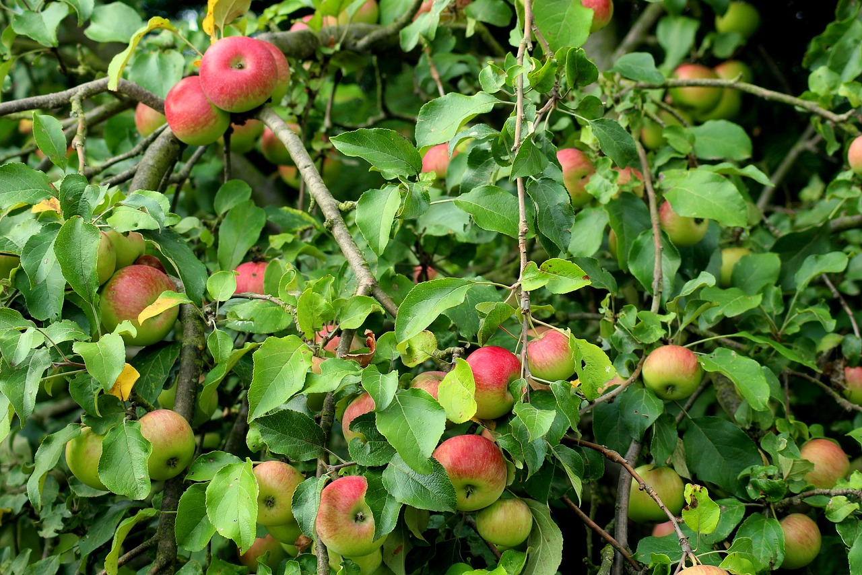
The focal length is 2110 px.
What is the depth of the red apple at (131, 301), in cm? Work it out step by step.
Edges: (139, 265), (139, 346)
Actual size ≈ 8.9 cm
Apparent size = 346 − 265 = 81 px
Depth = focal length × actual size ÷ apparent size = 2110 × 8.9 ÷ 81 = 231.8 cm
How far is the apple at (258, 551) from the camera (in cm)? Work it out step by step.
Edges: (277, 540), (250, 572)
Actual size ≈ 4.7 cm
Apparent size = √((277 − 250)² + (572 − 540)²) = 42 px
Depth = focal length × actual size ÷ apparent size = 2110 × 4.7 ÷ 42 = 236.1 cm
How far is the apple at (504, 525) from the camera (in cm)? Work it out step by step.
Edges: (475, 522), (532, 522)
Actual size ≈ 5.9 cm
Apparent size = 532 − 475 = 57 px
Depth = focal length × actual size ÷ apparent size = 2110 × 5.9 ÷ 57 = 218.4 cm
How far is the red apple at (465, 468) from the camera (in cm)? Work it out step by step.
Edges: (456, 436), (488, 506)
Actual size ≈ 7.8 cm
Apparent size = √((488 − 456)² + (506 − 436)²) = 77 px
Depth = focal length × actual size ÷ apparent size = 2110 × 7.8 ÷ 77 = 213.7 cm
